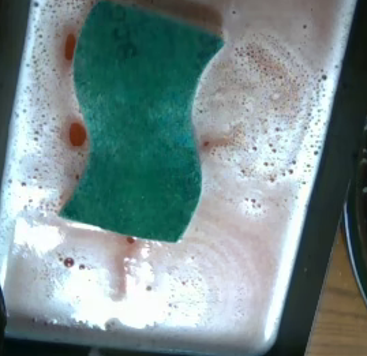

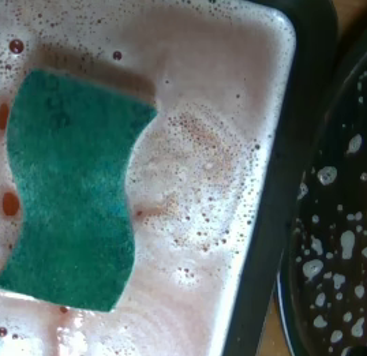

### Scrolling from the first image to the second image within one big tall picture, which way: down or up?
Up

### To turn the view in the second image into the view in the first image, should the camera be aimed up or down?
Down

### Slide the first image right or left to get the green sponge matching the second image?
Left

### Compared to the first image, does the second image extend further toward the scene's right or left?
Right

